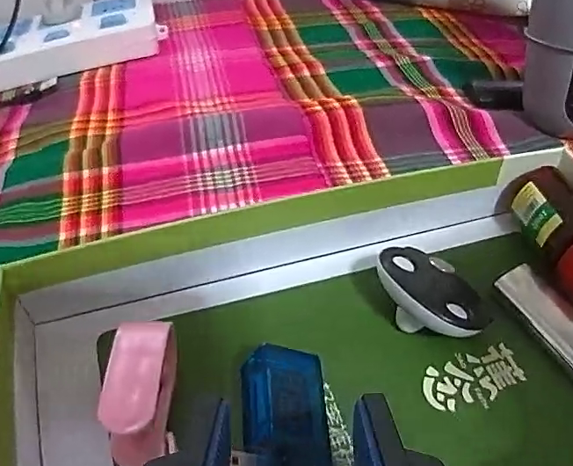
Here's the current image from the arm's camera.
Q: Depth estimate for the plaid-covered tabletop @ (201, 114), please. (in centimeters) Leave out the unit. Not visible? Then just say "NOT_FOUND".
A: 29.2
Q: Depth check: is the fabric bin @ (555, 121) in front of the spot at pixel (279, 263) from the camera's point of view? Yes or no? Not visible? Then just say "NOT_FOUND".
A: NOT_FOUND
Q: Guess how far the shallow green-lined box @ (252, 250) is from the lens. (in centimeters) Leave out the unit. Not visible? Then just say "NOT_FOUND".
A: 20.3
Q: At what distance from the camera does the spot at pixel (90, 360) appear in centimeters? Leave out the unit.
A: 18.3
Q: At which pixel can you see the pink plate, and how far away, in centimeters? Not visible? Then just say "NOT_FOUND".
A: NOT_FOUND
